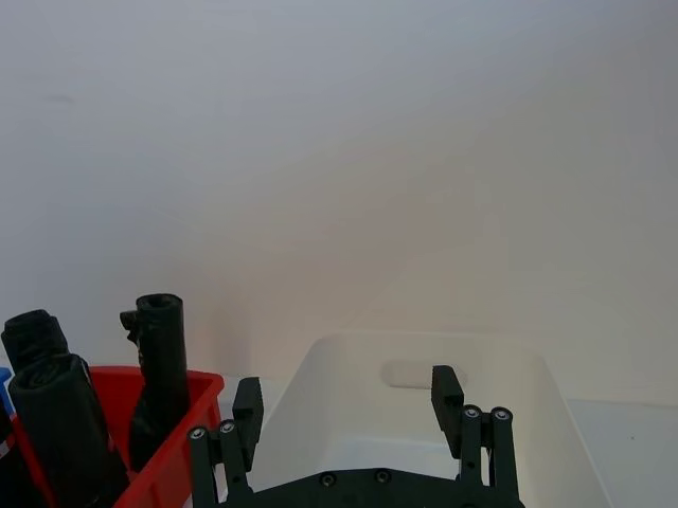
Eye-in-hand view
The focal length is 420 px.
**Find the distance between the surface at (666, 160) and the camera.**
The photo places the surface at (666, 160) at a depth of 35.6 centimeters.

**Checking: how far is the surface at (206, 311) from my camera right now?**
From the viewpoint of this photo, the surface at (206, 311) is 53.0 centimeters away.

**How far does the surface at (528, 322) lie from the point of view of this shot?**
The photo places the surface at (528, 322) at a depth of 43.7 centimeters.

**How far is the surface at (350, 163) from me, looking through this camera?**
The z-distance from the camera to the surface at (350, 163) is 42.2 centimeters.

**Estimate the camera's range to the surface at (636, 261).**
The distance from the camera to the surface at (636, 261) is 39.1 centimeters.

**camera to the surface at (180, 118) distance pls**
By my estimate, the surface at (180, 118) is 44.7 centimeters from the camera.

